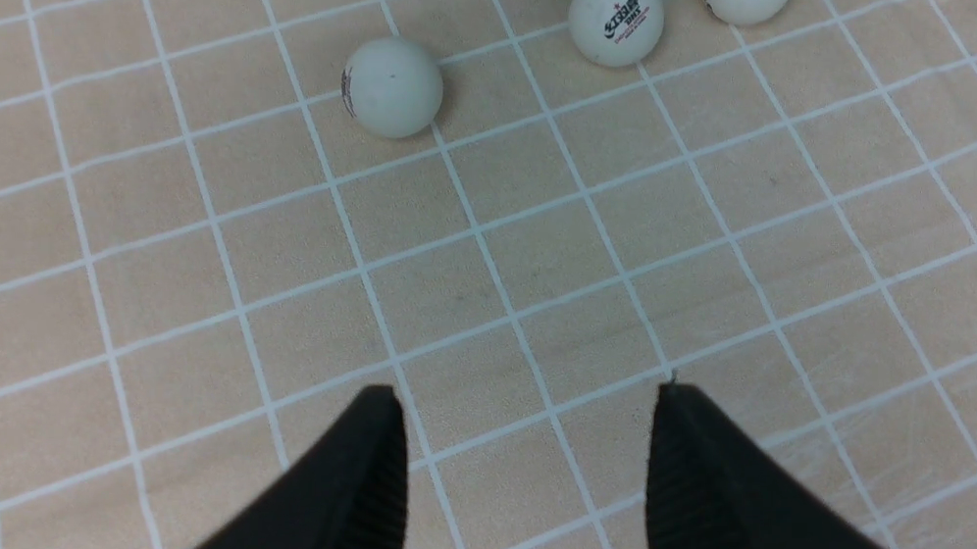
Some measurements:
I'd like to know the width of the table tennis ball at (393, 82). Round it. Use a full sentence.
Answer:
To grasp the table tennis ball at (393, 82), the gripper must open about 4cm.
